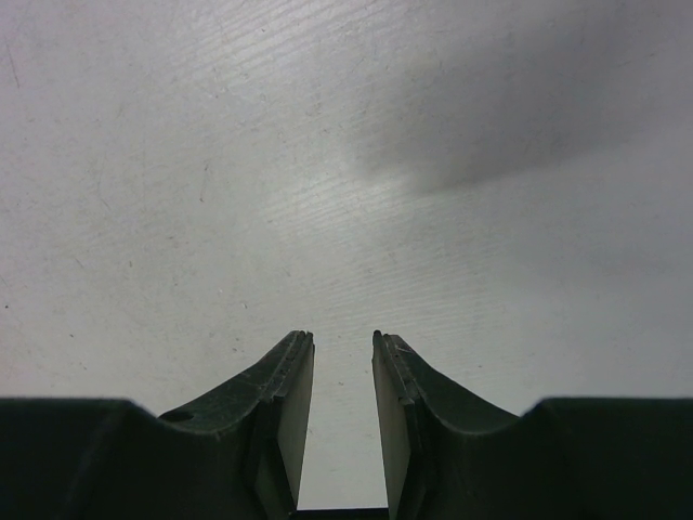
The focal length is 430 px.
### hey which is further back, the spot at (651, 264) or the spot at (441, 415)
Answer in a sentence.
It would be the spot at (651, 264).

### Measure the straight-line distance from the spot at (62, 152) to the spot at (361, 50). In cm, please. Round it. Answer in a sentence.
That's roughly 16cm.

### Compare the spot at (177, 31) with the spot at (62, 152): which one is closer to the camera? Tell me briefly.
The spot at (177, 31).

### How far off is the spot at (522, 335) from whoever took this picture, in cm? Round it. Answer in a sentence.
It's 23cm away.

### From this vantage point, how far off is the spot at (417, 107), in cm? Round it. Answer in a sentence.
The spot at (417, 107) sits about 18cm away.

### Find the distance between the spot at (361, 50) and the camera. In cm, please. Round it. Answer in a sentence.
Its depth is about 17cm.

